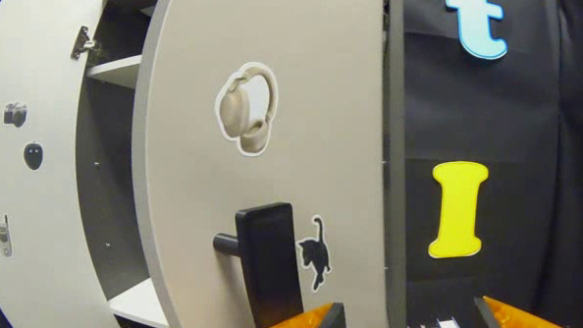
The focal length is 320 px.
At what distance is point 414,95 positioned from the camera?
76.6cm

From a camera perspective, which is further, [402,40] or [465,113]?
[465,113]

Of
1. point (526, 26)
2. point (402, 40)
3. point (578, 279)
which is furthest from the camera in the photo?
point (526, 26)

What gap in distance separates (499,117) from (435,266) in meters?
0.529

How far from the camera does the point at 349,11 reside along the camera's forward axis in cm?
25.8

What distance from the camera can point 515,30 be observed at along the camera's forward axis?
0.715 metres

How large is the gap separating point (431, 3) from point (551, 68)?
1.521ft

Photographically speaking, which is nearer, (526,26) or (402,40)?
(402,40)

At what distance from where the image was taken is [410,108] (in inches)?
30.21

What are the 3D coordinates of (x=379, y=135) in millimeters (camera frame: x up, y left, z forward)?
(34, -91, 314)

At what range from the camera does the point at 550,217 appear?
706mm

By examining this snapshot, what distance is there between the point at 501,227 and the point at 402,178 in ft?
2.174

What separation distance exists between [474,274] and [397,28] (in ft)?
2.684

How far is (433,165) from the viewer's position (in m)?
0.762

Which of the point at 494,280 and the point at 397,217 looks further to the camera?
the point at 494,280

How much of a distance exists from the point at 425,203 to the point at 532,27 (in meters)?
0.762

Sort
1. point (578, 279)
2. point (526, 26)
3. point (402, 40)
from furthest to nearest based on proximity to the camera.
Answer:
point (526, 26) → point (578, 279) → point (402, 40)

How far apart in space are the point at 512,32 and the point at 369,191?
0.885 meters

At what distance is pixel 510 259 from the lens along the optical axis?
73.3 cm

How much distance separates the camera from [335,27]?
24.1 cm

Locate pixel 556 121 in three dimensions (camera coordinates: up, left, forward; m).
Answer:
(0.158, -0.796, 0.696)

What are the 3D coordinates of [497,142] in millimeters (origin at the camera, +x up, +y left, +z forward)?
(70, -570, 736)

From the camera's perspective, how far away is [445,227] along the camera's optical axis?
76.0 cm
